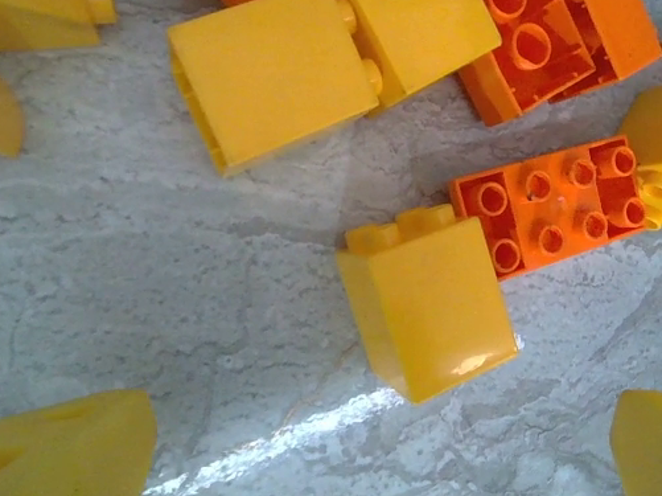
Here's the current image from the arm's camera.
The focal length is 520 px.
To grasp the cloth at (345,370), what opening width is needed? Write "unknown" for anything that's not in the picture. unknown
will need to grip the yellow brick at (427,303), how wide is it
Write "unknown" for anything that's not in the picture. ~4.0 cm
